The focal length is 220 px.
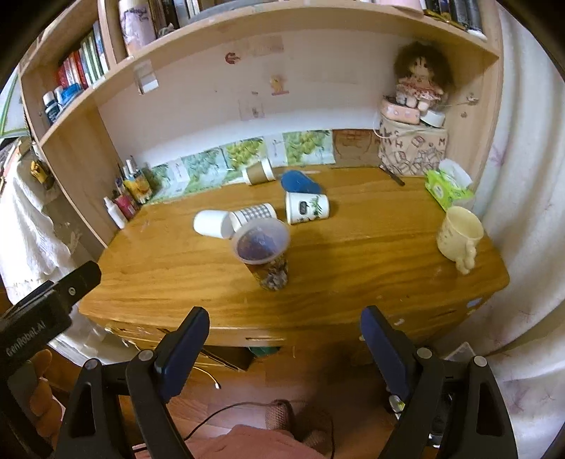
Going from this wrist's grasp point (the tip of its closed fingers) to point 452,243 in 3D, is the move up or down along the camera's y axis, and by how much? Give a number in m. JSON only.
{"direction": "up", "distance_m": 0.049}

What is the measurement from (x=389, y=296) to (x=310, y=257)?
16.7cm

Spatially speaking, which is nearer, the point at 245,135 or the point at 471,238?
the point at 471,238

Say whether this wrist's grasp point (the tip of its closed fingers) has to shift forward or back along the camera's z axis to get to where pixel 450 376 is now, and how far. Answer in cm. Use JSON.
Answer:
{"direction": "back", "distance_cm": 7.2}

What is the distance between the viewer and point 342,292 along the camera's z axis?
36.3 centimetres

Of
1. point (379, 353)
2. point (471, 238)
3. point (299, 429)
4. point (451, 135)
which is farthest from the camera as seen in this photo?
point (299, 429)

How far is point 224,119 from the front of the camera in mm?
563

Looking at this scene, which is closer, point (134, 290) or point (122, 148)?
point (134, 290)

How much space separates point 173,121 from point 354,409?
4.322 feet

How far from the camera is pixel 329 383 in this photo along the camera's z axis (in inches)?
33.16

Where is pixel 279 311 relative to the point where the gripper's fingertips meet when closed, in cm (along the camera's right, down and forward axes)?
(-1.3, 6.8, 22.9)

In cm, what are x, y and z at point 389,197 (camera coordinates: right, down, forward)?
(26.4, -13.4, 50.5)

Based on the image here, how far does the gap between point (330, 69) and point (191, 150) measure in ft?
1.68

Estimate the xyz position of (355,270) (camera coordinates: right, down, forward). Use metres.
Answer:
(0.127, 0.038, 0.387)

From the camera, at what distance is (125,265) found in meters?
0.49

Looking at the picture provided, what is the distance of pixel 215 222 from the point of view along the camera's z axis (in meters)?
0.45

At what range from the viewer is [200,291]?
40.5 cm

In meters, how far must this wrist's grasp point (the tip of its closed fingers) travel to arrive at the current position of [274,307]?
0.24

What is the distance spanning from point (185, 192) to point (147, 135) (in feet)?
0.86

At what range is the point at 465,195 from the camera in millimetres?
383

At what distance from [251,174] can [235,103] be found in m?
0.23

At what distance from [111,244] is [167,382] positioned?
0.76 m

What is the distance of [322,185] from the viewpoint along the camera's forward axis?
566 millimetres

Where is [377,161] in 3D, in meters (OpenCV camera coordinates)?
(0.293, -0.281, 0.617)

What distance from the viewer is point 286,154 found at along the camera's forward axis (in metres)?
0.67

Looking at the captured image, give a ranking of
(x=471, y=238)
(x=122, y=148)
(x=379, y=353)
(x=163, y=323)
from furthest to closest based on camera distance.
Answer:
(x=122, y=148), (x=163, y=323), (x=471, y=238), (x=379, y=353)

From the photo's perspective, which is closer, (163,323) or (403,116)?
(163,323)
